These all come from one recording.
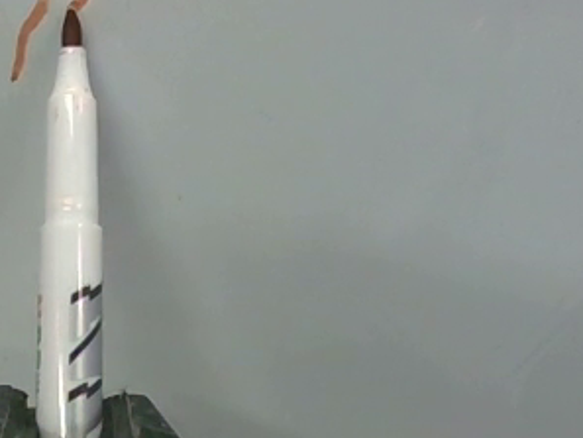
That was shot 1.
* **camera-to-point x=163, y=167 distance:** 15.3 cm.
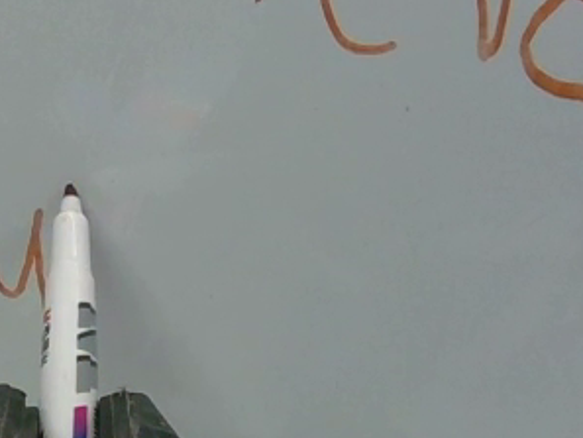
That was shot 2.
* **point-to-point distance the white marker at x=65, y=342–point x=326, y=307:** 7.0 cm.
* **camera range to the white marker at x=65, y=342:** 14.4 cm.
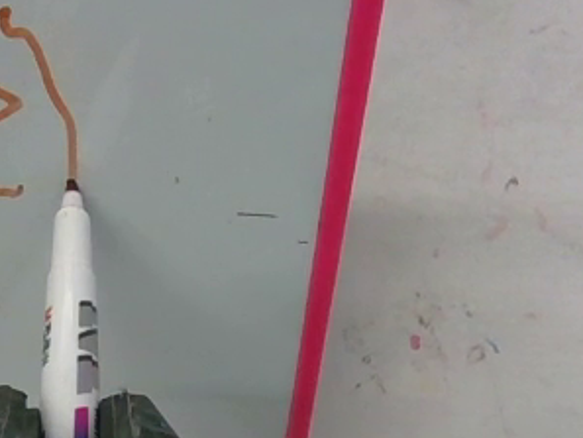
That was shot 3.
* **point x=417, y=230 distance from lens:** 32.6 cm.
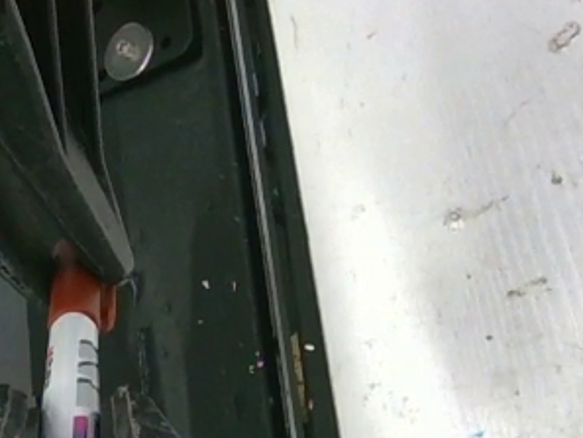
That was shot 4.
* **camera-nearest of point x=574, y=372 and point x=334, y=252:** Point x=574, y=372.
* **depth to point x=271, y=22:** 40.2 cm.
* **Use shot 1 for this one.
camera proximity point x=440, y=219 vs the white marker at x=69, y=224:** The white marker at x=69, y=224.
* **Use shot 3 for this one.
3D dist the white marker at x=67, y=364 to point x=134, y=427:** 2.7 cm.
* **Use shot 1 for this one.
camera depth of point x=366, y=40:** 14.0 cm.
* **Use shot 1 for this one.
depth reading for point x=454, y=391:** 17.4 cm.
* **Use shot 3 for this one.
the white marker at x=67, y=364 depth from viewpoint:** 13.4 cm.
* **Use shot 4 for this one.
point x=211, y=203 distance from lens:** 39.4 cm.
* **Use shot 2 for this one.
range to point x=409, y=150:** 18.3 cm.
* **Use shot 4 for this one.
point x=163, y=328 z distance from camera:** 38.9 cm.
